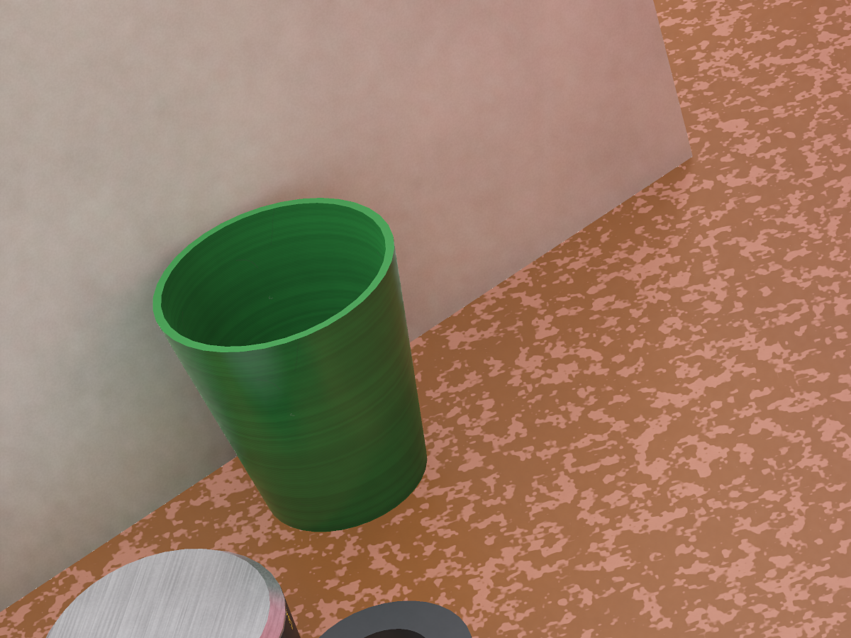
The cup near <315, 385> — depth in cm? about 98.8 centimeters
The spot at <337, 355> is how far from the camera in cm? about 98.4 centimeters
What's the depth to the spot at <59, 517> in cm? about 104.9 centimeters
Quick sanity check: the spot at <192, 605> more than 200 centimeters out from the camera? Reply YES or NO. NO
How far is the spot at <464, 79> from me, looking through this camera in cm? about 108.4 centimeters
